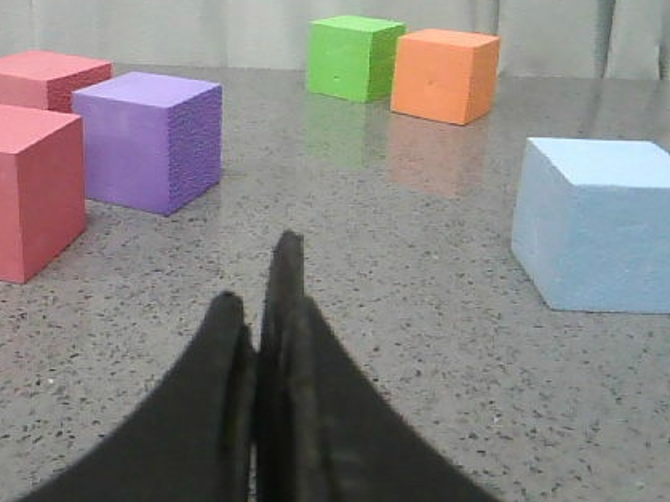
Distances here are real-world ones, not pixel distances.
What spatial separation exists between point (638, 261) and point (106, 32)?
1.803 ft

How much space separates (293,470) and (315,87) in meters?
0.60

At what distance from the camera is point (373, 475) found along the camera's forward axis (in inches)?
2.91

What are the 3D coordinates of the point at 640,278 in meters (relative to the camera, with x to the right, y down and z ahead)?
(0.127, 0.011, 0.345)

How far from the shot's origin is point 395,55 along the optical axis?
660 millimetres

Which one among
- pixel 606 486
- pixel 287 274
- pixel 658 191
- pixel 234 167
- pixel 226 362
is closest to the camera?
pixel 226 362

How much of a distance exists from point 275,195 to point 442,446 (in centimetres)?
21.8

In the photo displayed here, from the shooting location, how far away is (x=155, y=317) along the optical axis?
1.048 feet

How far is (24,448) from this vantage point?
245 millimetres

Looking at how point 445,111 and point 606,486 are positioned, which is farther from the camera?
point 445,111

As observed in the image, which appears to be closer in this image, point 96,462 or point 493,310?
point 96,462

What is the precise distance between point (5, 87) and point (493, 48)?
0.36m

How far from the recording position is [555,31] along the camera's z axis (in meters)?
0.75

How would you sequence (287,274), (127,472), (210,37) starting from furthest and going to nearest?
(210,37) → (287,274) → (127,472)

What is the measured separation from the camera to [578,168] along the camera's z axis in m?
0.34

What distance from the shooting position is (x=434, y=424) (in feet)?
0.89

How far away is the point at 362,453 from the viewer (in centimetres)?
7.8

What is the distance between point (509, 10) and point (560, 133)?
0.20 m

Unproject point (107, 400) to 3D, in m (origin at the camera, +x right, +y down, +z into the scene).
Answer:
(-0.077, 0.051, 0.269)

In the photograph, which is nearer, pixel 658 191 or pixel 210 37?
pixel 658 191

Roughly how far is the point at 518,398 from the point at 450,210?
172 millimetres

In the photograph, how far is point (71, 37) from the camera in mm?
713

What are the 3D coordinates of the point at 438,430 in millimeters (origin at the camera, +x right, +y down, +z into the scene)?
(34, 59, 270)
